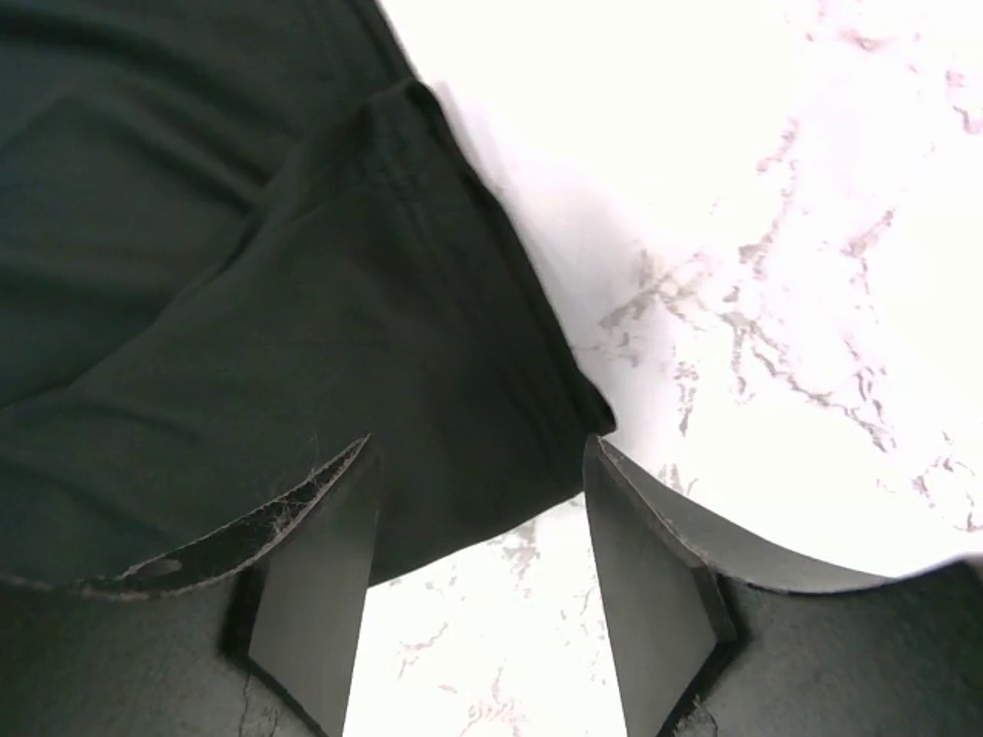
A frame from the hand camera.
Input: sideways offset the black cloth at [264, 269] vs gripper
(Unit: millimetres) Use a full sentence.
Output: Laterally, the black cloth at [264, 269] lies away from the gripper tips by 70 millimetres to the left.
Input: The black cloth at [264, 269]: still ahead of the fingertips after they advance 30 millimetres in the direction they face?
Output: yes
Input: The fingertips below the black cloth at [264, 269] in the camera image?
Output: Yes.
